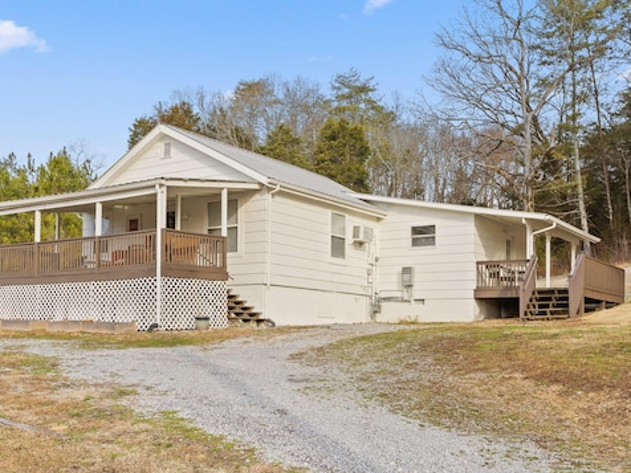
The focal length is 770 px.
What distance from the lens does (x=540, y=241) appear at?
37205 mm

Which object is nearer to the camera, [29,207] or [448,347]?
[448,347]

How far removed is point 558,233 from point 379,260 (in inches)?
237

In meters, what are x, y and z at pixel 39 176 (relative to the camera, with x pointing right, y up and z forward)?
(-11.41, 2.46, 31.72)

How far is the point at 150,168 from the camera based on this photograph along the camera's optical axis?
2211 centimetres

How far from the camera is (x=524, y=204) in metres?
31.9

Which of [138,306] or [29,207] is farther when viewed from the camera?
[29,207]

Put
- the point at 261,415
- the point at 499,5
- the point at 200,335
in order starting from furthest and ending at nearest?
the point at 499,5 > the point at 200,335 > the point at 261,415

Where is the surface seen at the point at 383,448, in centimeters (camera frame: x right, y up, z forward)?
(58, -181, 655)

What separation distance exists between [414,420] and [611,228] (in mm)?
34356

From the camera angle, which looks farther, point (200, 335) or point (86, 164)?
point (86, 164)

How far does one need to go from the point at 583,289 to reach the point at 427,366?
10.0 metres

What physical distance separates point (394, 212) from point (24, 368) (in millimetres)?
13890

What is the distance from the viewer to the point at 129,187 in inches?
706

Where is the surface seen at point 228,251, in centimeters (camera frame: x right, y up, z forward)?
(-220, -37, 1950)

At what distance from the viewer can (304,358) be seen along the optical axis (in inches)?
484

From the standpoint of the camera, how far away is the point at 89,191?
18987mm

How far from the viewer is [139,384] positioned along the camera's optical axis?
9.43 metres

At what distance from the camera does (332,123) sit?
39.8 metres

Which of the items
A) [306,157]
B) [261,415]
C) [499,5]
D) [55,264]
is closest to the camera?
[261,415]

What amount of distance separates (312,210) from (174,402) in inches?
494

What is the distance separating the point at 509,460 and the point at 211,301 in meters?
12.4

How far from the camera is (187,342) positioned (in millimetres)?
15020
